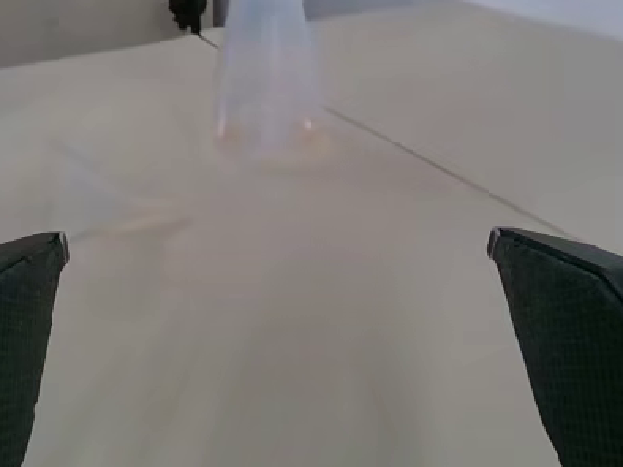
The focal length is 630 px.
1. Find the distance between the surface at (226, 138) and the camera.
437 mm
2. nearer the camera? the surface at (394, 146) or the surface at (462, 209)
the surface at (462, 209)
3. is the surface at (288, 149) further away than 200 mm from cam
yes
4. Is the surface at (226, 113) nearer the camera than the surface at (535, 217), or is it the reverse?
the surface at (535, 217)
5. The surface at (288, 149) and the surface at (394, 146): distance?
75 mm
